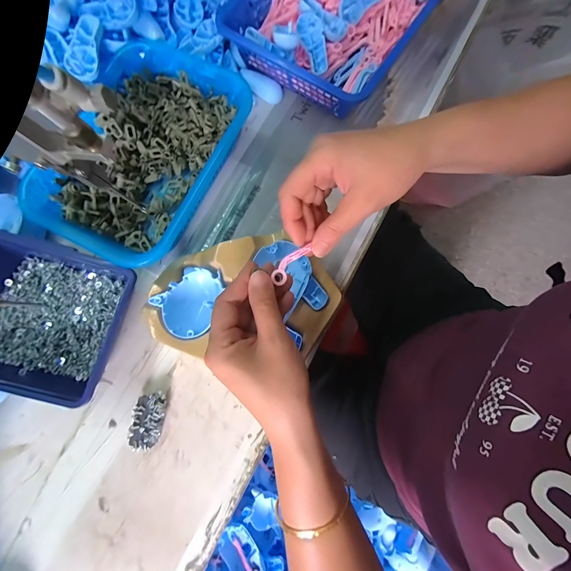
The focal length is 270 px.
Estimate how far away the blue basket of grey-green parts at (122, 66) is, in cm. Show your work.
Edges: (194, 56), (81, 248)
Physical size: about 27.7 cm
Size in the image = sqrt((194 - 81)^2 + (248 - 56)^2) = 223 px
Distance from the camera = focal length * physical size / size in the image = 270 * 27.7 / 223 = 33.5 cm
